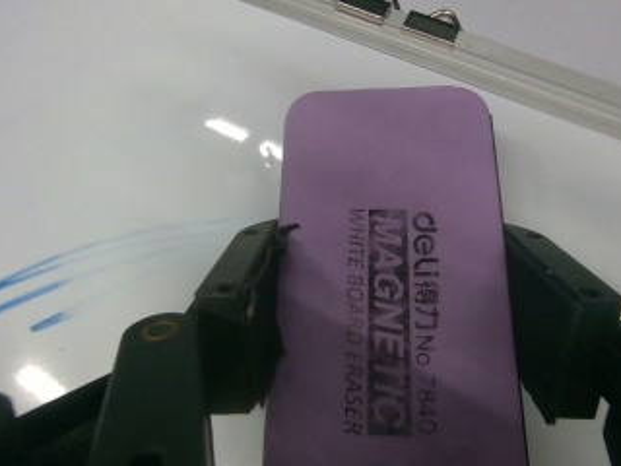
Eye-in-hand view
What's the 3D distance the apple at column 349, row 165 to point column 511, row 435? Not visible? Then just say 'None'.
None
Find any blue strokes. Give the pixel, then the depth in cm. Not visible? Then just say 'None'.
column 35, row 296, 12.9 cm
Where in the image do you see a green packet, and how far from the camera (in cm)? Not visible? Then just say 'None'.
None
How much distance separates the camera from point column 478, row 259?
8.0 cm.
